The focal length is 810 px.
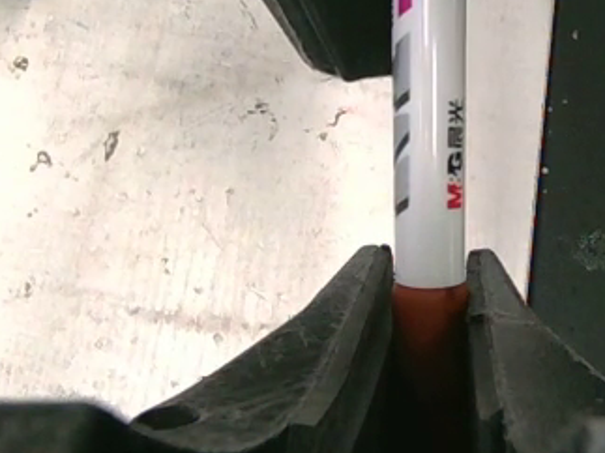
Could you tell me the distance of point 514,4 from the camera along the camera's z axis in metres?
0.309

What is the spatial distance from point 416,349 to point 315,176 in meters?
0.194

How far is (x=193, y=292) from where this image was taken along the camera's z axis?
298 mm

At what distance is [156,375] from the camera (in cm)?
29.4

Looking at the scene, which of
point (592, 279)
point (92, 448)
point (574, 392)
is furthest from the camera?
point (592, 279)

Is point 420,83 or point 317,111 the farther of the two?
point 317,111

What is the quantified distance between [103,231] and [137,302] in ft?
0.091

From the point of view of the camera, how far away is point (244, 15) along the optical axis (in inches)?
12.29

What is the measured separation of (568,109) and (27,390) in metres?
0.217

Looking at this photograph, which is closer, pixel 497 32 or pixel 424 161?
pixel 424 161

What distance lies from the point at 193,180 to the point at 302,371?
0.219 meters

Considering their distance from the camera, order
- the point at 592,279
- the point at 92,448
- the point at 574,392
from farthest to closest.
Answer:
the point at 592,279 → the point at 574,392 → the point at 92,448

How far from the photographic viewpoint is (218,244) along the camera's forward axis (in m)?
0.300

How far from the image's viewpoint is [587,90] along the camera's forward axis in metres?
0.301

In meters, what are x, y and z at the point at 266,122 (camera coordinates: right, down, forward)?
(-0.012, -0.039, 0.306)

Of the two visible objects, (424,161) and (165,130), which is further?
(165,130)

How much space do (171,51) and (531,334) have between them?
24.0 centimetres

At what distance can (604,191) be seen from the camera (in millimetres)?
295

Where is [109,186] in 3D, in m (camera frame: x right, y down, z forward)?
(-0.066, -0.015, 0.304)

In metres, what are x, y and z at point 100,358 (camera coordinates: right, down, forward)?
(-0.066, 0.044, 0.296)

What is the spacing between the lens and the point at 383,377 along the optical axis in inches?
4.25

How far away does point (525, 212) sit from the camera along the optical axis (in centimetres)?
29.6

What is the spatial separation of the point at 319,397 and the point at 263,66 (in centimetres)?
24.0
